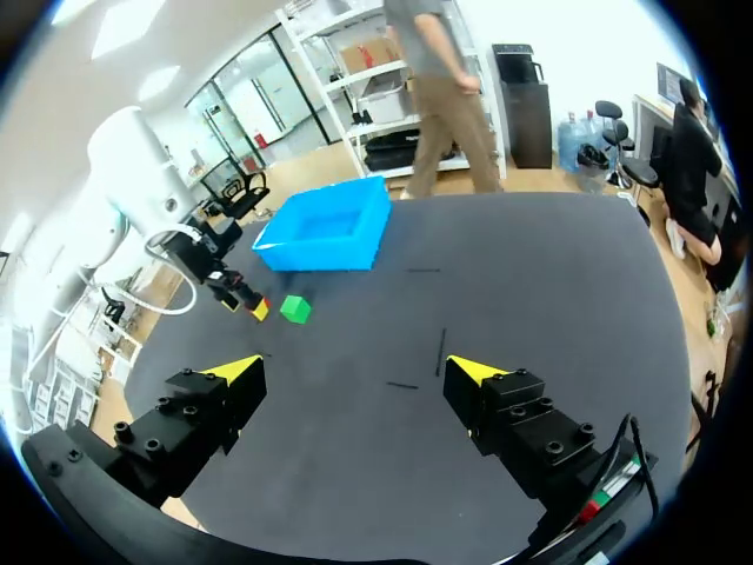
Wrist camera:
Is the breadth of the green cube smaller than 8 centimeters?
[1] No
[2] Yes

2

Would you say the box or the green cube is farther from the camera?
[1] the box
[2] the green cube

1

How far apart are the box near x=326, y=227 and the green cube near x=295, y=308 in real space, point to point?
[1] 85.0 centimeters
[2] 42.9 centimeters
[3] 21.6 centimeters
[4] 168.3 centimeters

3

